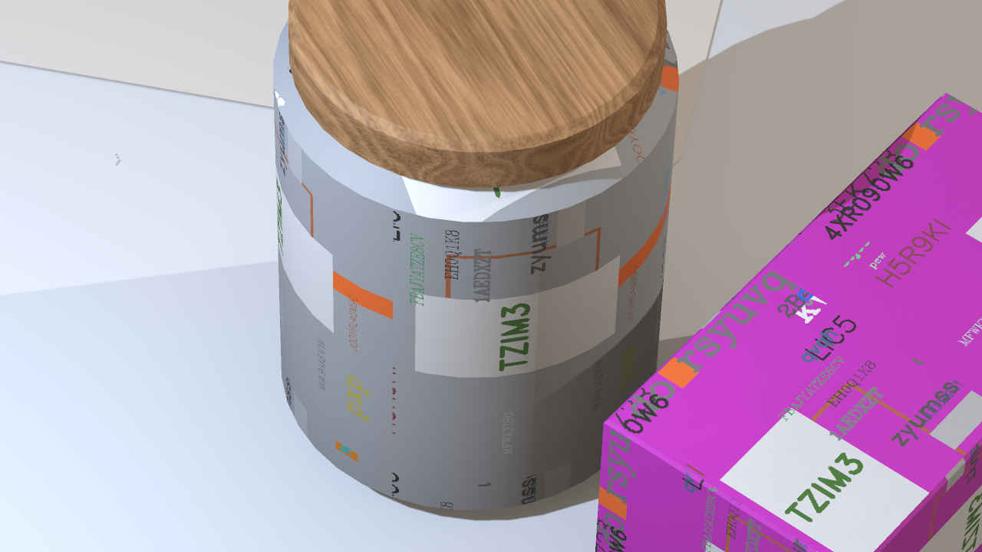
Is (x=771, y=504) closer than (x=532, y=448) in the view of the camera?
Yes

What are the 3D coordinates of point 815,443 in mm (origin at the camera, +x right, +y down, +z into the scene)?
(69, 36, 884)

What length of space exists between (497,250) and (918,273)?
98 millimetres

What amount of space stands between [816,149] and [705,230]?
0.040m

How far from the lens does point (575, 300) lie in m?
0.910

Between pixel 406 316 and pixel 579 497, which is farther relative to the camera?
pixel 579 497

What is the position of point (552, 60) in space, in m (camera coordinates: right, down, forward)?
(0.013, -0.046, 0.886)

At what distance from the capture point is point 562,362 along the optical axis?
924 millimetres

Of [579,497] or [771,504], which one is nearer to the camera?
[771,504]

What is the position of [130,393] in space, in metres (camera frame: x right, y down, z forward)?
(-0.086, 0.028, 0.985)

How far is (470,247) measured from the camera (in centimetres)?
88.8

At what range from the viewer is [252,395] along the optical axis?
0.986 meters

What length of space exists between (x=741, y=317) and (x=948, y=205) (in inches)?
2.32

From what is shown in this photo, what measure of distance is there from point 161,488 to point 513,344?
10.4cm

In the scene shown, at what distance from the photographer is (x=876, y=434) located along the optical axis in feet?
2.908

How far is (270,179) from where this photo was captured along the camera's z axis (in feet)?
3.385

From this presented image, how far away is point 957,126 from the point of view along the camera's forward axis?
3.105ft

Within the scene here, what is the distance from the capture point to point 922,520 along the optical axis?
87.9 cm

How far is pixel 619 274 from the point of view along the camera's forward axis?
915 mm

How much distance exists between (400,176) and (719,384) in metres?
0.083

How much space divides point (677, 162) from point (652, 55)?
152 mm
